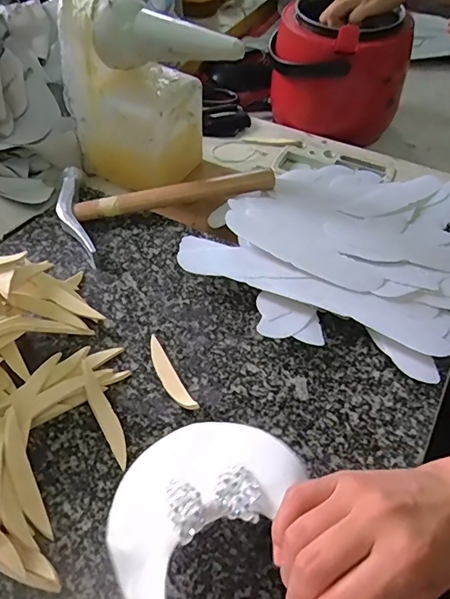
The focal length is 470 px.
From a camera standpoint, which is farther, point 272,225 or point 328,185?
point 328,185

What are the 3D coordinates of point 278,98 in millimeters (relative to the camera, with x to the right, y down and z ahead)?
(79, -296, 693)

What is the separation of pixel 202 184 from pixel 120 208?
0.309ft

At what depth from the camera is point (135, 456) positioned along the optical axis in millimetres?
358

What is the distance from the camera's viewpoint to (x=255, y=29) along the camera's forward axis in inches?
38.38

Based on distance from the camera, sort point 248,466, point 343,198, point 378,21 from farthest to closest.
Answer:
point 378,21 → point 343,198 → point 248,466

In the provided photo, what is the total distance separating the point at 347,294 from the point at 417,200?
195 mm

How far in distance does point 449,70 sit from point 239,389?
0.839m

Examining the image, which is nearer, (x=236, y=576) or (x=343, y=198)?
(x=236, y=576)

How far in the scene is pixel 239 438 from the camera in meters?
0.324

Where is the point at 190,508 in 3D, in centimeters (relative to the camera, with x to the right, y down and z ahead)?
(-2.0, 12.2, 27.8)

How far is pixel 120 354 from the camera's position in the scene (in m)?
0.416

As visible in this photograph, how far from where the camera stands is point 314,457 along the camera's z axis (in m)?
0.358

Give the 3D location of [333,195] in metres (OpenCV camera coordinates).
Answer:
(0.124, -0.119, 0.541)

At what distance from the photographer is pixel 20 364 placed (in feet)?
1.288

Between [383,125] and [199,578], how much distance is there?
62.2 centimetres

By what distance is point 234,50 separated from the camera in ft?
1.423

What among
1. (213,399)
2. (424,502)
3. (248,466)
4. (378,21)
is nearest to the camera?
(424,502)

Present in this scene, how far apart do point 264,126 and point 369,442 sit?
0.484 metres

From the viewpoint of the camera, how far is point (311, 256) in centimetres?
44.5

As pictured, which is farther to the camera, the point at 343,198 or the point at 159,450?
the point at 343,198

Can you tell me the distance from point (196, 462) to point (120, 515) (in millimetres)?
57

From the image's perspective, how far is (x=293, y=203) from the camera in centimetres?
50.8
